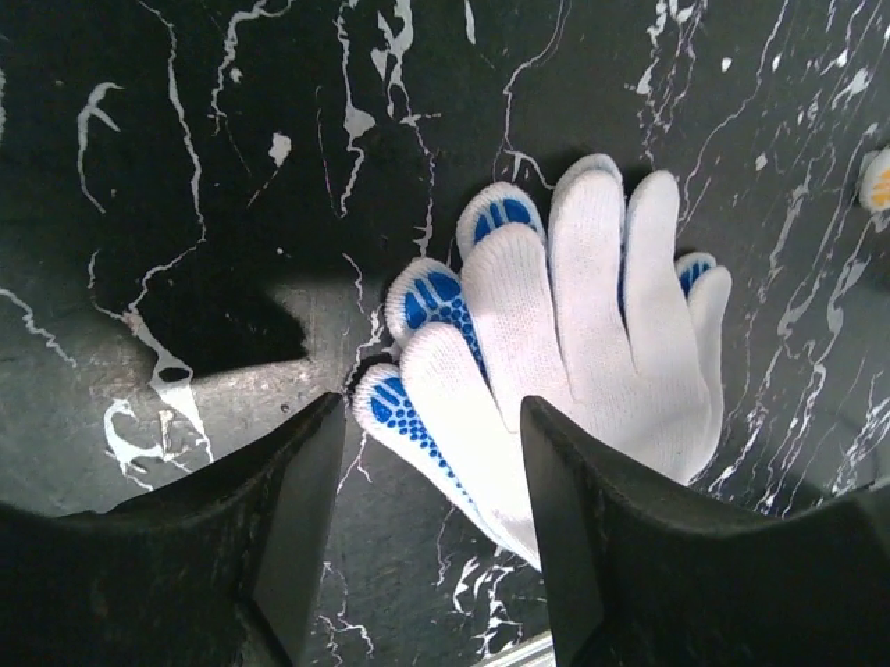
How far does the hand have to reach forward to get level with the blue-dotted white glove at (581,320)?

1.8 in.

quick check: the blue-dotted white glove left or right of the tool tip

Right.

